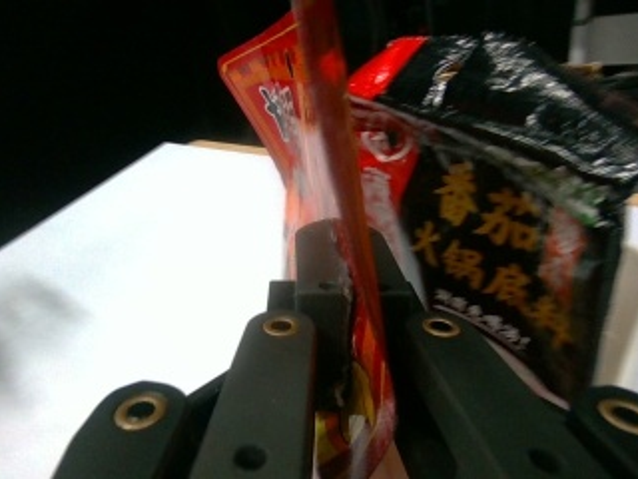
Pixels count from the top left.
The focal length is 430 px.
the dark packet at (511,200) distance to camera = 15.0 cm
